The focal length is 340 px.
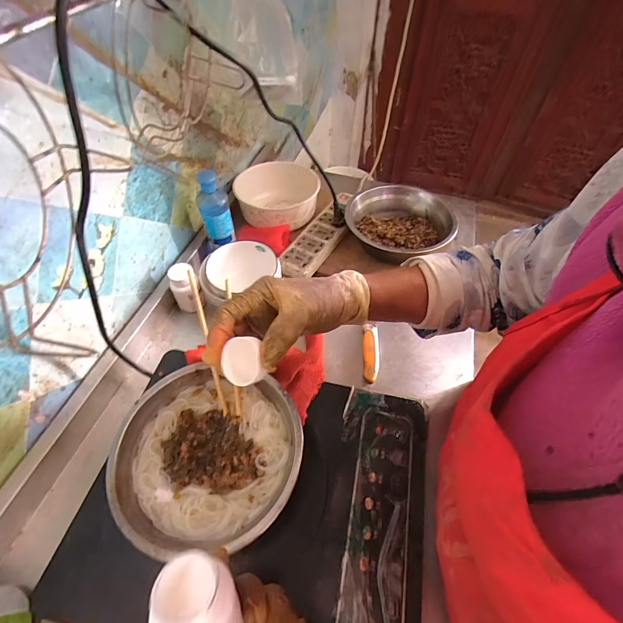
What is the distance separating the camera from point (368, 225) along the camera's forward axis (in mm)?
633

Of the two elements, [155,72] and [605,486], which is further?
[155,72]

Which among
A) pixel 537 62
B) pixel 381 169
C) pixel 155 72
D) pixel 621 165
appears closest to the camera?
pixel 621 165

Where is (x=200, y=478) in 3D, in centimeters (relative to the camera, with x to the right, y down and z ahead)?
(-11.0, 16.5, 33.4)

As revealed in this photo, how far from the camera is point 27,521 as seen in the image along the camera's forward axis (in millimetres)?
389

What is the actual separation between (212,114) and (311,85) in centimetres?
58.6

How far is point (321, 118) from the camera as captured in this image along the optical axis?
119.8 cm

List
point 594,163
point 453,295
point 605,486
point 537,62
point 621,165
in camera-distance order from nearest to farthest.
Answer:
1. point 605,486
2. point 621,165
3. point 453,295
4. point 537,62
5. point 594,163

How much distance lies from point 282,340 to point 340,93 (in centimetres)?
122.6

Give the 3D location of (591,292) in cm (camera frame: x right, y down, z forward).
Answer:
(17.4, -1.2, 20.8)

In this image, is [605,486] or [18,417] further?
[18,417]

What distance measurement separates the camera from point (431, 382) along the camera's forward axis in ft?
1.630

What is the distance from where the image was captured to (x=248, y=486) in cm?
32.9

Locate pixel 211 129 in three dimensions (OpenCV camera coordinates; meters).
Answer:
(-0.170, -0.309, 0.570)

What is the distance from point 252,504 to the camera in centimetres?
32.0

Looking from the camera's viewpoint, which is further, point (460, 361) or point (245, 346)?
point (460, 361)

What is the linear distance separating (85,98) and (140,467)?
15.11 inches

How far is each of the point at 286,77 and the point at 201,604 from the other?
526 millimetres

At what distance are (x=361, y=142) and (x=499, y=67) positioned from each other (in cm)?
54.2

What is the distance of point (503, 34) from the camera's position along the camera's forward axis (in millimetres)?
1010

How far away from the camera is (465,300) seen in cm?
34.3

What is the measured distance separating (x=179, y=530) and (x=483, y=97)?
151.0cm

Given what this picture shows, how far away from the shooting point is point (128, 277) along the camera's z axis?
1.554ft
